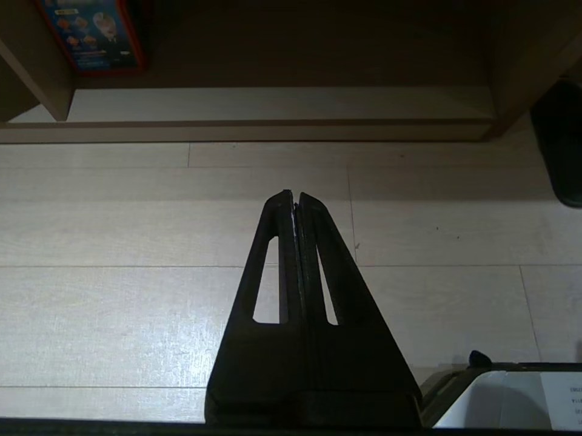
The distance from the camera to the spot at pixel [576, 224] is 74.9 centimetres.
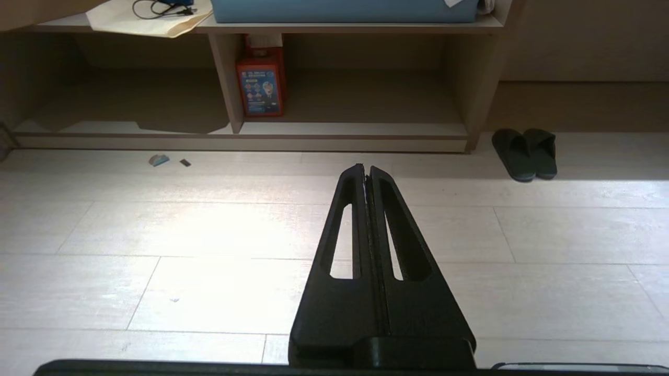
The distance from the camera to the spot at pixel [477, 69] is 106.0 centimetres.
